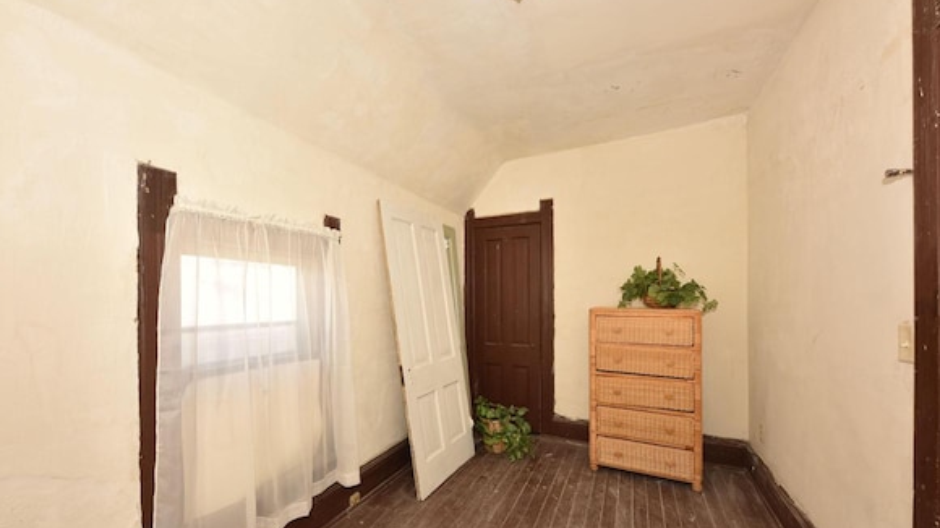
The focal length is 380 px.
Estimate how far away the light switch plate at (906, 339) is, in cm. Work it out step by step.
Edge pixels: (906, 320), (905, 363)
Real size ≈ 13.8 cm
Size in the image = sqrt((906 - 905)^2 + (363 - 320)^2) = 43 px
Distance = focal length * real size / size in the image = 380 * 13.8 / 43 = 122.0 cm
